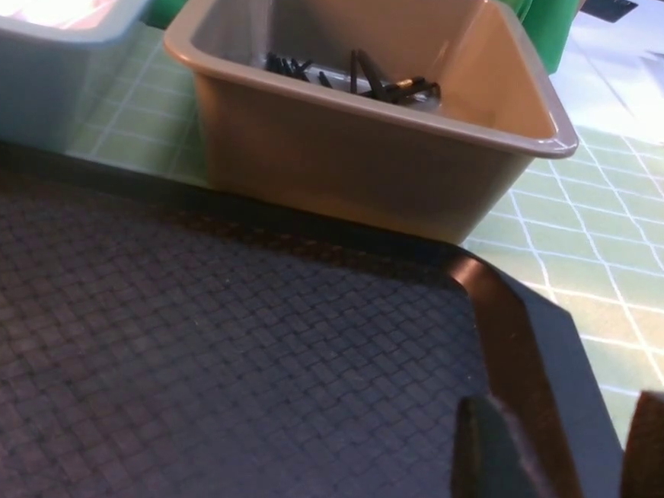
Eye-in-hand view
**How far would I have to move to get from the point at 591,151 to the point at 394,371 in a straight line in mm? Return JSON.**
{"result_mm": 391}

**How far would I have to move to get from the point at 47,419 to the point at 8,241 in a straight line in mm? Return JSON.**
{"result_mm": 115}

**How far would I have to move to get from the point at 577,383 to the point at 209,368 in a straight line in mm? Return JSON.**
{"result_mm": 162}

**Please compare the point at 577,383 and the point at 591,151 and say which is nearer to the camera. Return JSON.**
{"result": "point at 577,383"}

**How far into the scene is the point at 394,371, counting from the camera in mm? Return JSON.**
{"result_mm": 323}

